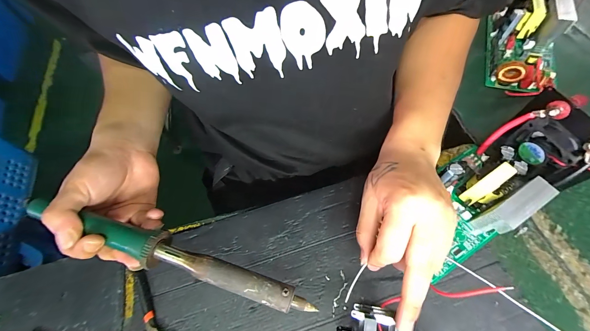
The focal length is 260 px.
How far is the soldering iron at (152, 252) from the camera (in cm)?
21.9
